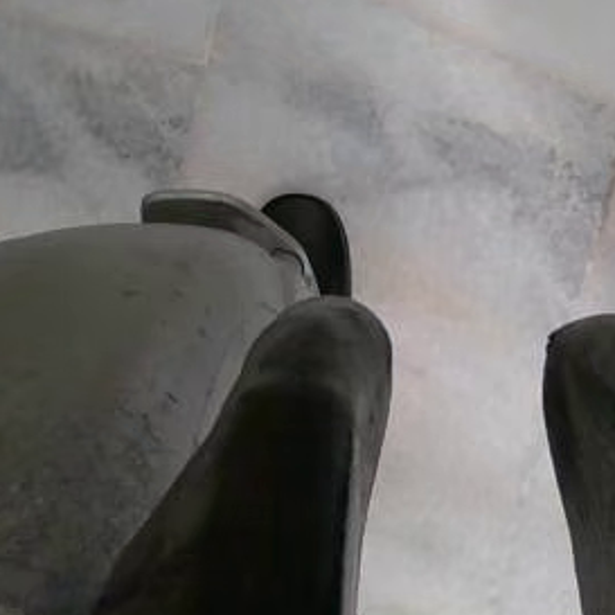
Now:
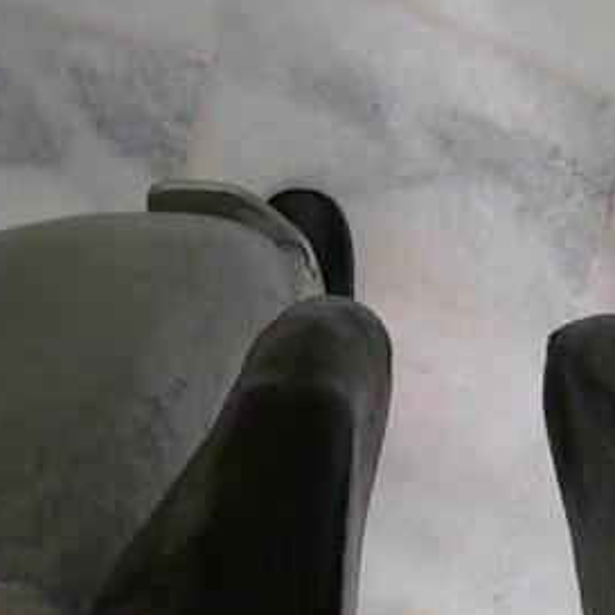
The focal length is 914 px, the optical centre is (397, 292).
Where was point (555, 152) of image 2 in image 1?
[551, 155]
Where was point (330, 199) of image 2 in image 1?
[326, 204]
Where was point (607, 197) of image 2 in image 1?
[602, 200]
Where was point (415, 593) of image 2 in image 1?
[412, 597]
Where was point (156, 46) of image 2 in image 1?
[153, 51]
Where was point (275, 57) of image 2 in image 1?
[272, 62]
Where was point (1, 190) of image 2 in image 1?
out of view
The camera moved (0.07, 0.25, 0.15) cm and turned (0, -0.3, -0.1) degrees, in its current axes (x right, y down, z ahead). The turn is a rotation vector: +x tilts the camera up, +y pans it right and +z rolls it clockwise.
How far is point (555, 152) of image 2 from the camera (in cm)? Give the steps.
Match in image 1: (551, 155)
Lens distortion: small
With the camera's turn undone = (551, 155) rotated by (0, 0.3, 0.1) degrees = (556, 155)
Disparity in y = 155 - 152 = 3 px, too small to triangulate
Estimated depth ≈ 61.4 cm
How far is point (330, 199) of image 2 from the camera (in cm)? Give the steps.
Match in image 1: (326, 204)
Lens distortion: small
With the camera's turn undone = (326, 204) rotated by (0, 0.3, 0.1) degrees = (331, 204)
Disparity in y = 204 - 199 = 5 px, too small to triangulate
Estimated depth ≈ 61.3 cm
